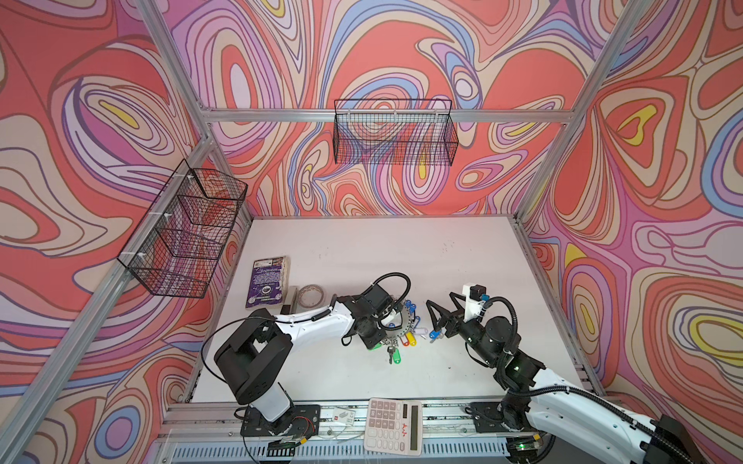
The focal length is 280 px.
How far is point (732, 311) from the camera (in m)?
0.526
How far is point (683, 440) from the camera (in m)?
0.436
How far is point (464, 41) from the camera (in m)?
0.806
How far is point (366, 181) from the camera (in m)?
1.158
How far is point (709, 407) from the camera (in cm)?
56.9
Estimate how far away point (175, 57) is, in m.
0.778
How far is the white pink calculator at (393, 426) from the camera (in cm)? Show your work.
Edges: (364, 424), (422, 428)
True size ≈ 15.0 cm
Apparent size = √((422 − 364)² + (428 − 424)²) = 58 px
Distance from the camera = focal length × true size / apparent size = 280 × 15.0 / 58 = 72.4 cm
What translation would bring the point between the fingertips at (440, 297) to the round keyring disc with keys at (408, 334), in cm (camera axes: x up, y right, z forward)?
-13.9, -7.3, 11.6
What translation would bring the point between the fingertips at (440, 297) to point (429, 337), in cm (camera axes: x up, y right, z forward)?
-14.8, -0.6, 11.7
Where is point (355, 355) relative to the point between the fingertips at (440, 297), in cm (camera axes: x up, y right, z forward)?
-18.9, -24.0, 7.7
